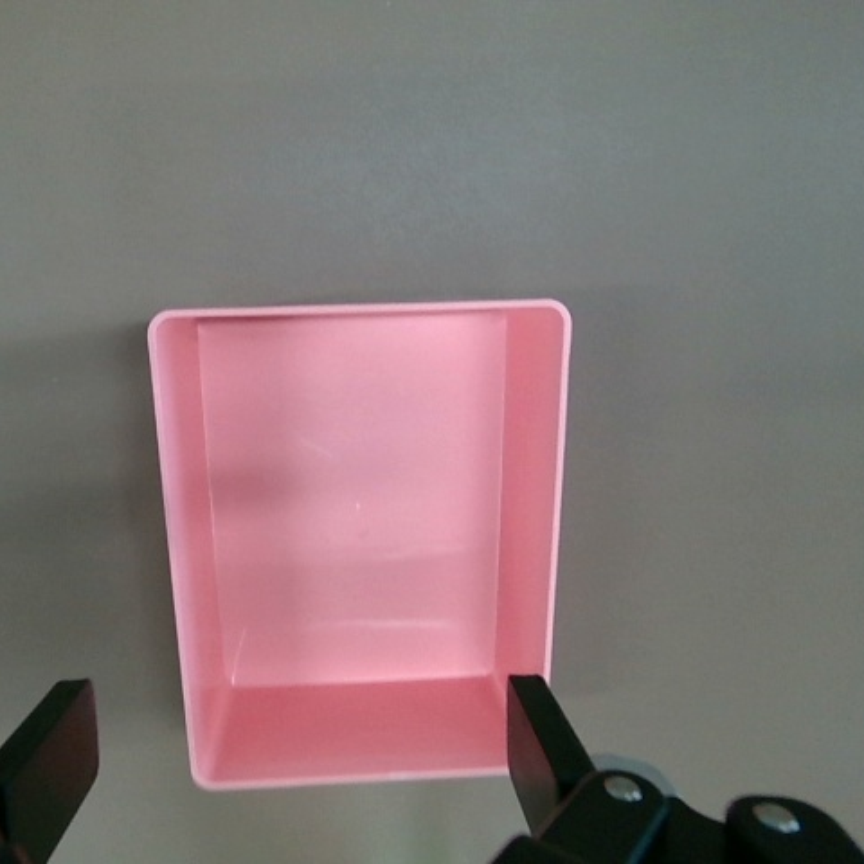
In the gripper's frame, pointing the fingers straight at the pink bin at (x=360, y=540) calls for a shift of 0.9 in to the right and 2.5 in down.
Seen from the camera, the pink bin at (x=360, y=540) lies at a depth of 21.0 in.
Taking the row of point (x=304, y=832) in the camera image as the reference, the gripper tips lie above it.
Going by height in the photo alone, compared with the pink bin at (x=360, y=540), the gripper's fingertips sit lower.
